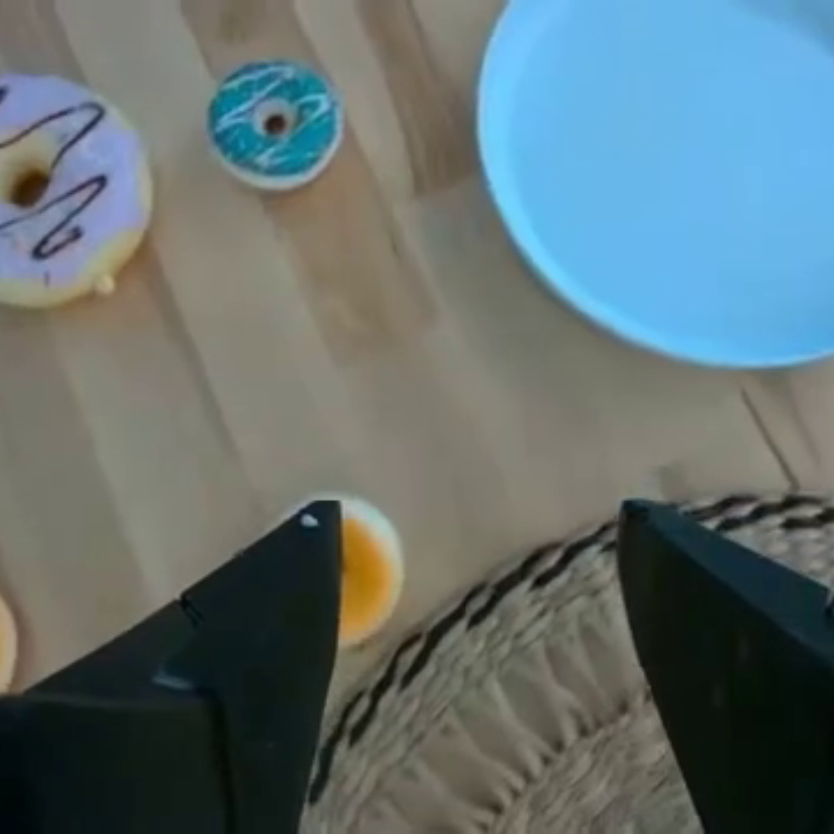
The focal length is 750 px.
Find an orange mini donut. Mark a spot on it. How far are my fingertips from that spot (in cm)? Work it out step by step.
Where the fingertips would meet: pixel (497, 541), depth ≈ 10.9 cm
Orange mini donut: pixel (362, 568), depth ≈ 24.1 cm
Ahead = object depth − fingertip depth = 24.1 − 10.9 = 13.2 cm
Right of the fingertips ≈ -3.0 cm
Down from the fingertips ≈ 3.1 cm
Straight-line distance = √(ahead² + right² + down²) = √(13.2² + (-3.0)² + 3.1²) = 13.9 cm
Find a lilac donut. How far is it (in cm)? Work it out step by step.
Pixel: (26, 158)
Opposite edges: (27, 75), (27, 306)
Apparent size = 306 − 75 = 231 px
Physical size ≈ 8.3 cm
Depth = focal length × physical size / apparent size = 750 × 8.3 / 231 = 26.9 cm
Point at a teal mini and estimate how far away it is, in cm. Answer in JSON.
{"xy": [272, 121], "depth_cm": 26.4}
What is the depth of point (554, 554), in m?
0.255
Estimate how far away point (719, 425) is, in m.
0.267
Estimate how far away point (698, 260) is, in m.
0.274
